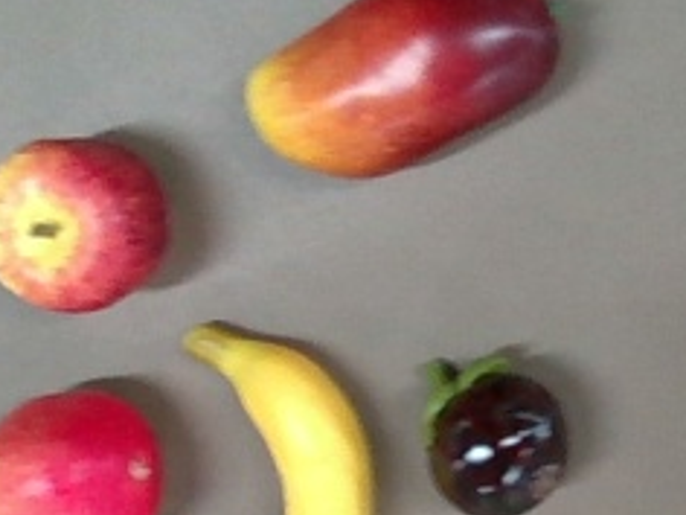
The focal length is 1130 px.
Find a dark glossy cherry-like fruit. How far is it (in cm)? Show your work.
Location: (495, 423)
Endpoints: (425, 439), (565, 439)
Apparent span = 565 - 425 = 140 px
Actual span: about 5.7 cm
Depth = focal length * actual span / apparent span = 1130 * 5.7 / 140 = 46.0 cm
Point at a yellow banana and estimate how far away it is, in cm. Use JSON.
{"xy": [300, 411], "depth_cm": 47.4}
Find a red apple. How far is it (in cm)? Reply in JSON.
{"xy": [68, 469], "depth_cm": 46.5}
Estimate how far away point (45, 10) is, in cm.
47.4
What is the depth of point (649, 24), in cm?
44.2
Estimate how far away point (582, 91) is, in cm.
45.3
